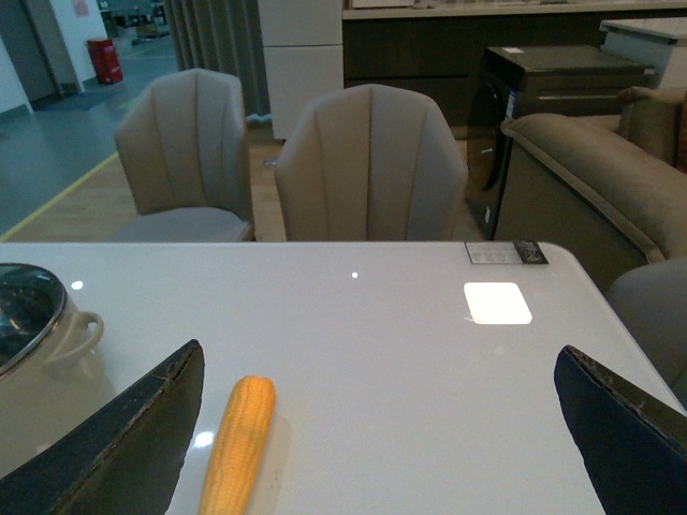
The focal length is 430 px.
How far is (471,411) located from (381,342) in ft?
0.509

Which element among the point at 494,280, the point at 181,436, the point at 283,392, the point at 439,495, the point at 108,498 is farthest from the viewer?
the point at 494,280

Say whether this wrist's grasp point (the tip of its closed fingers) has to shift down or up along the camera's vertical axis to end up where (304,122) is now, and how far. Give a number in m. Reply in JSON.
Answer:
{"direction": "up", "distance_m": 0.350}

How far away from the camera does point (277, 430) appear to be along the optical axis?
1.556ft

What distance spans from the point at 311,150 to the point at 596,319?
68.1cm

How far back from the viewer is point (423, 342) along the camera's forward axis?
607mm

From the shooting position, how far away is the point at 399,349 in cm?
59.6

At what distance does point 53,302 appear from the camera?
47.0 cm

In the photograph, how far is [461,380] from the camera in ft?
1.789

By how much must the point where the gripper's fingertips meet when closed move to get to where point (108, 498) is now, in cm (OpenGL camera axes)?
(-4.5, -1.5, 3.4)

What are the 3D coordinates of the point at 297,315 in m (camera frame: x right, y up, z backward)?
(-0.071, -0.082, -0.658)

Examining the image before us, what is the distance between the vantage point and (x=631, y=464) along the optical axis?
0.077 metres

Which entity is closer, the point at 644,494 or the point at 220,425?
the point at 644,494

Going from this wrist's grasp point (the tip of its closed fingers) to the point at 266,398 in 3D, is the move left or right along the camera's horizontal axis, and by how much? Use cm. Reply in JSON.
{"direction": "left", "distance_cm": 9.0}

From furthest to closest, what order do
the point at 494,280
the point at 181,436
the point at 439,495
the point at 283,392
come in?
1. the point at 494,280
2. the point at 283,392
3. the point at 439,495
4. the point at 181,436

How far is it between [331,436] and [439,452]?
0.118 metres

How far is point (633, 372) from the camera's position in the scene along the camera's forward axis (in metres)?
0.553

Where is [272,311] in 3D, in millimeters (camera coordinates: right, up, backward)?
(-112, -77, -668)

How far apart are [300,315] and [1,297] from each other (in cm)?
37.2

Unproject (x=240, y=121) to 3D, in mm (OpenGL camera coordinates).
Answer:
(-299, 410, -1240)

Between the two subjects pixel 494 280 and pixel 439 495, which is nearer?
pixel 439 495

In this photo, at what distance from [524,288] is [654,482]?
68.7 cm

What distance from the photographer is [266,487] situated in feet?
1.370

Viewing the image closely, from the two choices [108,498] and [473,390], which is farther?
[473,390]

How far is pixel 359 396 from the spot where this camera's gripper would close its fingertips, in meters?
0.443

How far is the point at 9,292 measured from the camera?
0.492 meters

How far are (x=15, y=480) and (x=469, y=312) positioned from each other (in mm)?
649
